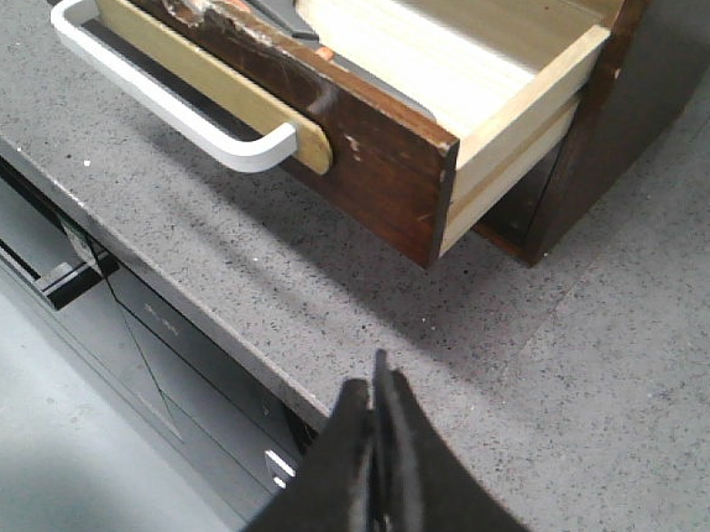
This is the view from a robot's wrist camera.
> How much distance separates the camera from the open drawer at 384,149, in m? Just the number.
0.248
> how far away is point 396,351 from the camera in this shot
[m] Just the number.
0.381
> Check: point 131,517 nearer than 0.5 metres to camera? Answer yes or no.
no
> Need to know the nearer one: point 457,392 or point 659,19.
point 659,19
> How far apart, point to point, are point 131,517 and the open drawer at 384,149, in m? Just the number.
1.080
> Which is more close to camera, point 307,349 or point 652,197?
point 307,349
